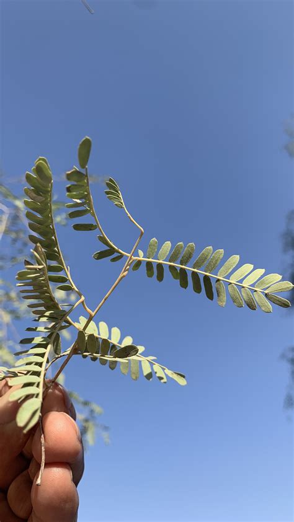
larger by longest dimension, the leaf stem at (199, 271) vs the green leaflet at (84, 152) ... The leaf stem.
the leaf stem at (199, 271) or the green leaflet at (84, 152) in front ... The green leaflet.
